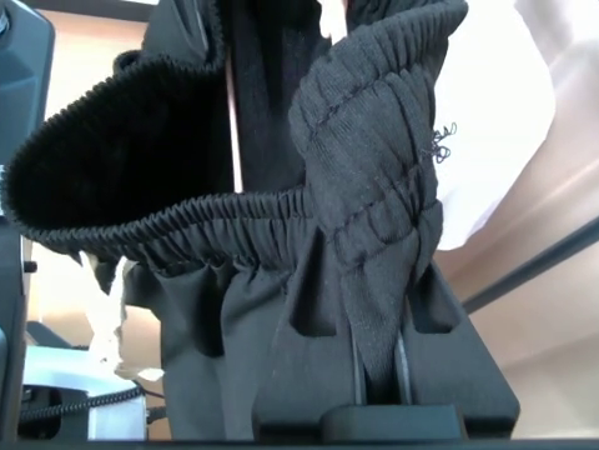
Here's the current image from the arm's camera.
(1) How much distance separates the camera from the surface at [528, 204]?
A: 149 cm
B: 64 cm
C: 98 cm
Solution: B: 64 cm
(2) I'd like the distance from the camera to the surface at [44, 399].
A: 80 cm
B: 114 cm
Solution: A: 80 cm
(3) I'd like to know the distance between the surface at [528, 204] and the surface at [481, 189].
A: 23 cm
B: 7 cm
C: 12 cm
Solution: C: 12 cm
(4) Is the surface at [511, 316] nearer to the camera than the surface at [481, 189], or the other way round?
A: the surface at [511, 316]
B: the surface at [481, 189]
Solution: B: the surface at [481, 189]
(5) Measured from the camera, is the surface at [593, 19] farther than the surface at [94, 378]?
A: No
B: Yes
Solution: A: No
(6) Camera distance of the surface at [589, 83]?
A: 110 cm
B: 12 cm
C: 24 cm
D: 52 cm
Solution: D: 52 cm
